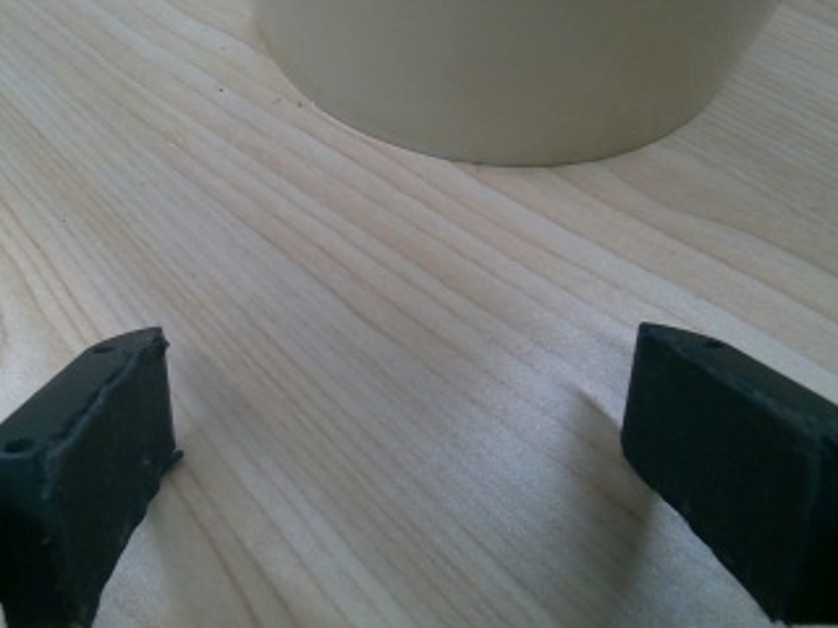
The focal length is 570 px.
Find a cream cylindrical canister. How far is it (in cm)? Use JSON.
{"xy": [501, 64], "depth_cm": 11.2}
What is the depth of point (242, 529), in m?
0.095
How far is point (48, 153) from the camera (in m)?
0.136
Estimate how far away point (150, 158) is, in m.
0.135
